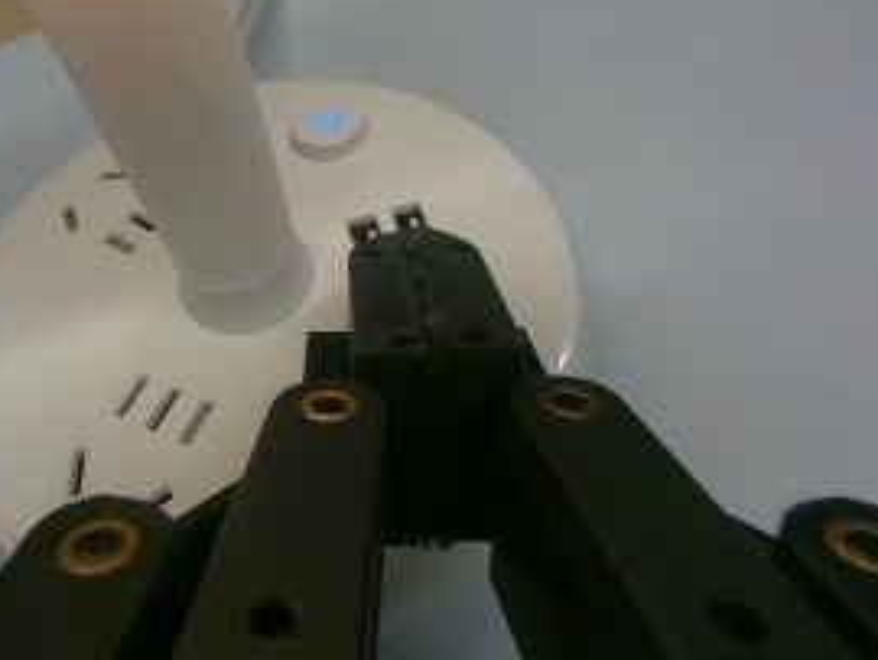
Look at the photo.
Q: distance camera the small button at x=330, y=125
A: About 0.146 m.
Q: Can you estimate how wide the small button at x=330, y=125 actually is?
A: The small button at x=330, y=125: about 0.016 m.
